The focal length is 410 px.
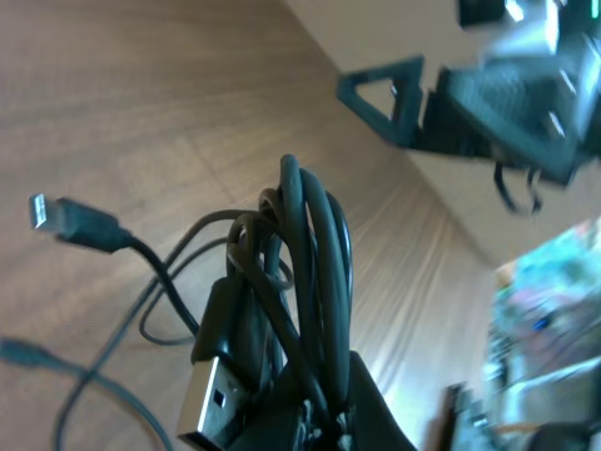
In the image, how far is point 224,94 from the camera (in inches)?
20.75

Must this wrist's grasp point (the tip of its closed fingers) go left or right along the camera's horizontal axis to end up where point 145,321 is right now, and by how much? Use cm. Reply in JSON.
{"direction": "left", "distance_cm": 12.4}

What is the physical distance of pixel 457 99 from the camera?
192mm

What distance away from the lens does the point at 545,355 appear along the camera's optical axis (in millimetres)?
2238

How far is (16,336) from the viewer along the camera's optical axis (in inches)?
10.41

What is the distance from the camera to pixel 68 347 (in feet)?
0.912

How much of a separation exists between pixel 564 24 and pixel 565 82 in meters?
0.112

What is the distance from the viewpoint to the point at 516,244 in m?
0.800

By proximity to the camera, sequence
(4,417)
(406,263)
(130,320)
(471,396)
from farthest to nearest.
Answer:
1. (406,263)
2. (471,396)
3. (130,320)
4. (4,417)

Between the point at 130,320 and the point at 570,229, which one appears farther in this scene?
the point at 570,229

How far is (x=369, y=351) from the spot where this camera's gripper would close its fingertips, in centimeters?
38.4

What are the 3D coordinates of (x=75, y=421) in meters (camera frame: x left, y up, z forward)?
(0.139, -0.122, 0.260)

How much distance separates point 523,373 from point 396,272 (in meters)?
2.220

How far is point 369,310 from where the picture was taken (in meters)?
0.493

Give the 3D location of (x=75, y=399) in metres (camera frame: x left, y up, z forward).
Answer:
(0.142, -0.110, 0.266)

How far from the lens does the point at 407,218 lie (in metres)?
0.676

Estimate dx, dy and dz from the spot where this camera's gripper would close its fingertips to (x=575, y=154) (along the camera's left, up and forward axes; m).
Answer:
(-0.140, 0.072, 0.109)

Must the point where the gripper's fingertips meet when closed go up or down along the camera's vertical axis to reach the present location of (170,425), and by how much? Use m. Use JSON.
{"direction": "down", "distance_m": 0.107}

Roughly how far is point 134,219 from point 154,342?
107 millimetres

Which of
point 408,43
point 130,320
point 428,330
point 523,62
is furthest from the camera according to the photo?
point 408,43

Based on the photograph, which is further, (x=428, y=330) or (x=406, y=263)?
(x=406, y=263)

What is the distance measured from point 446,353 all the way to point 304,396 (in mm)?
538

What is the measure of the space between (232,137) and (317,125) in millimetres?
189

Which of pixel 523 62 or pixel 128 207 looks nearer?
pixel 523 62

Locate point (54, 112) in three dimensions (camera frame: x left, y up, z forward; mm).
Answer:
(211, 97, 361)

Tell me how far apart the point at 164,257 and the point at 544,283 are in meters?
2.515

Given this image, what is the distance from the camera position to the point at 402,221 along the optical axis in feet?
2.160
